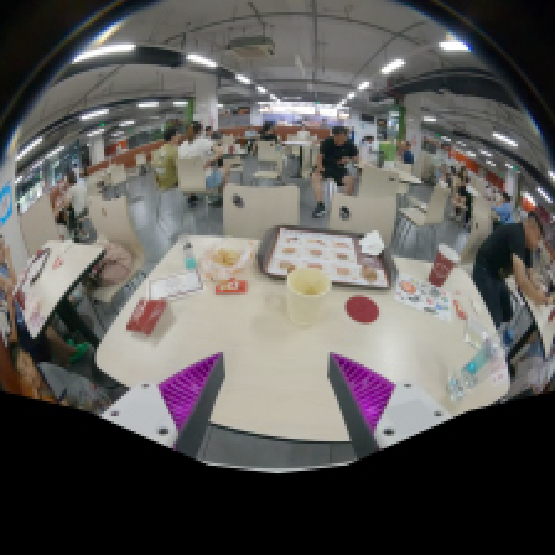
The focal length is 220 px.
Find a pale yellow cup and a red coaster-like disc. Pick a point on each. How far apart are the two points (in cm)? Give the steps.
Pale yellow cup: at (308, 288), depth ≈ 49.6 cm
Red coaster-like disc: at (360, 308), depth ≈ 52.2 cm
Offset in the image plane ≈ 15.0 cm
Depth offset = 52.2 - 49.6 = 2.6 cm
Total distance = √(offset in the image plane² + depth offset²) = √(15.0² + 2.6²) = 15.2 cm
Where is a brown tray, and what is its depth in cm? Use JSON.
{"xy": [263, 253], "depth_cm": 64.8}
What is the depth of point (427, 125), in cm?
454.4
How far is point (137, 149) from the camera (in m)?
4.585
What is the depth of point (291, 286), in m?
0.462
